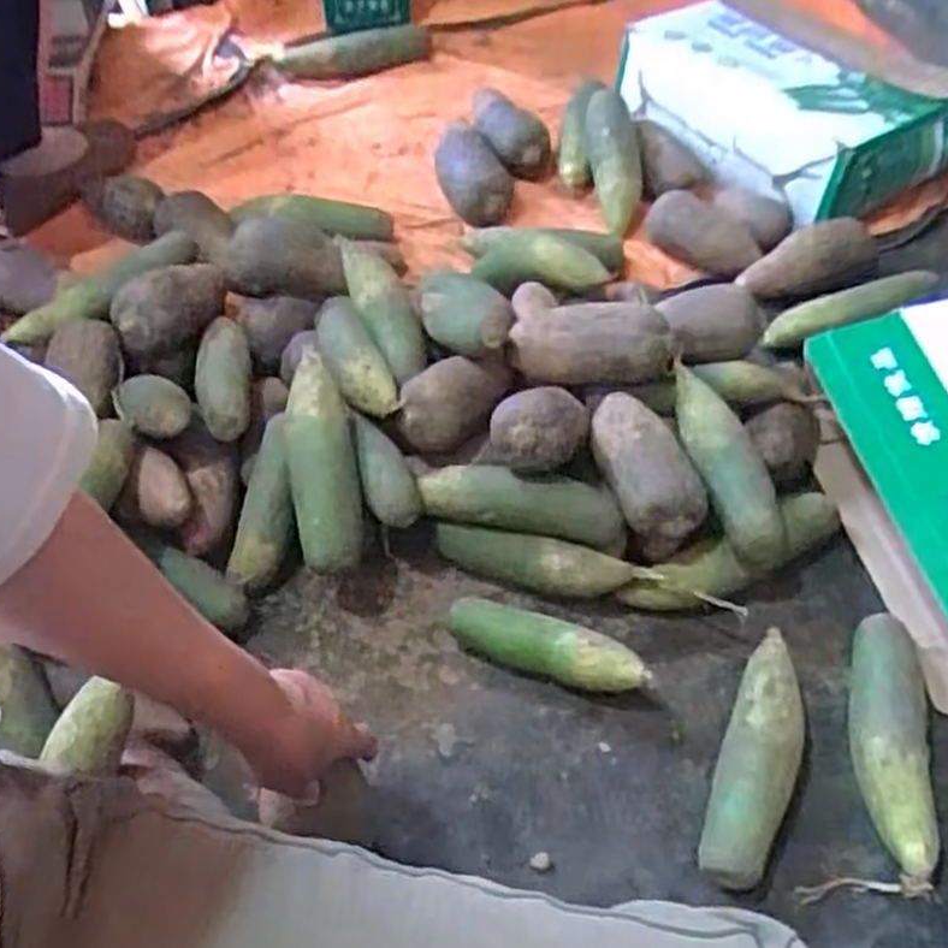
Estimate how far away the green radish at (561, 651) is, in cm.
81.5
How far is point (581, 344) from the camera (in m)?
0.881
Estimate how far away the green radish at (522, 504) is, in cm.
86.4
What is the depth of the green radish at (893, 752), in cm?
74.9
